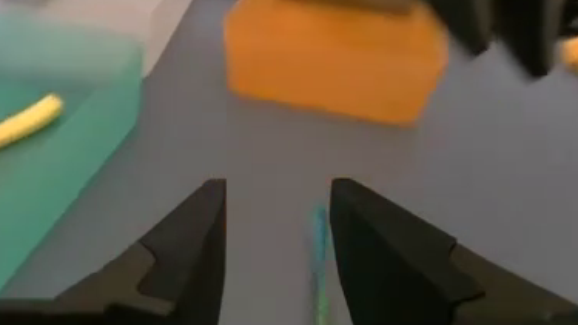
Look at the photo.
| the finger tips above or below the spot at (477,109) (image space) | below |
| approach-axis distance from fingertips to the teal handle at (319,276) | 5.9 in |
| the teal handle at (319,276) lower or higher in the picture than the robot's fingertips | lower |
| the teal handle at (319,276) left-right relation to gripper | right |
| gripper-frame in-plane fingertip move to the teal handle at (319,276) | right 1.7 in, down 5.5 in |
